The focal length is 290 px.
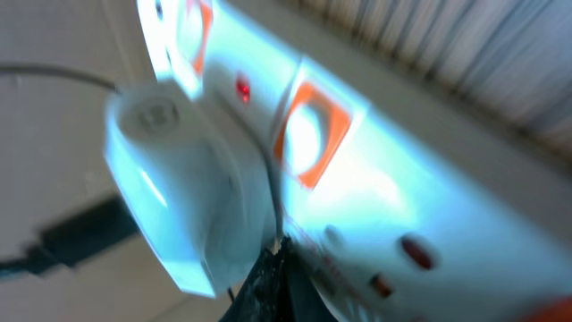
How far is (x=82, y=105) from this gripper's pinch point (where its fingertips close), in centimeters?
41.8

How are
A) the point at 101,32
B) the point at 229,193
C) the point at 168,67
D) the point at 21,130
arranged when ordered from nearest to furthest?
1. the point at 229,193
2. the point at 168,67
3. the point at 101,32
4. the point at 21,130

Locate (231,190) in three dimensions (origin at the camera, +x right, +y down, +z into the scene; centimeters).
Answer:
(-1.2, 0.7, 6.9)

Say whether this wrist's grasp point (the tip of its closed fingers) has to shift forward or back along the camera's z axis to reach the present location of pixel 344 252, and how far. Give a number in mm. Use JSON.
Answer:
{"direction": "back", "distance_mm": 27}

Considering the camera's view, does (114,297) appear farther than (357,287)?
Yes

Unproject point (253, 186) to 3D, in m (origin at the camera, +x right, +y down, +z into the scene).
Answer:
(-0.007, 0.007, 0.072)

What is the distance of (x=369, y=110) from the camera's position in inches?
2.07

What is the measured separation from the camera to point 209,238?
0.068 m

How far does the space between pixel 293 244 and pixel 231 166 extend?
0.111ft

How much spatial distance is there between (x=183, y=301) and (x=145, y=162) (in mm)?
1267

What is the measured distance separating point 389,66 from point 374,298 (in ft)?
0.172

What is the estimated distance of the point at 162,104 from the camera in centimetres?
6.9

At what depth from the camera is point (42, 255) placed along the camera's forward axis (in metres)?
0.066

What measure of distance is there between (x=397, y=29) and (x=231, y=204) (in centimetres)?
5.4

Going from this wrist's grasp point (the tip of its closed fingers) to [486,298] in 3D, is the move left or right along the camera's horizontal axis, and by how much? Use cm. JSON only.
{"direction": "right", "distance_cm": 3.2}

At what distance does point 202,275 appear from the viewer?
73 millimetres

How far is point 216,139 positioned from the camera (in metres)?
0.067

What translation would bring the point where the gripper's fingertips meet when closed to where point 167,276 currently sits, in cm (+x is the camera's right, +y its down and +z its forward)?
(-36.2, 33.2, 80.8)

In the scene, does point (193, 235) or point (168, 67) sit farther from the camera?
point (168, 67)

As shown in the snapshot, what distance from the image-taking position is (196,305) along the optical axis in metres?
1.144

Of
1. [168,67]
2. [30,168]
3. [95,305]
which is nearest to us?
[168,67]

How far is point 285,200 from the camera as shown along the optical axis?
3.12 inches

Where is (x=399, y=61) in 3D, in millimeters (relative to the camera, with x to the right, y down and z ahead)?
(25, -22, 63)

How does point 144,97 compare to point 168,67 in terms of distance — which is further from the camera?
point 168,67

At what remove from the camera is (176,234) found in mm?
64

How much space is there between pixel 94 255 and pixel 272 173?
0.161 feet

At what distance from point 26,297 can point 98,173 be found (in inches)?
13.83
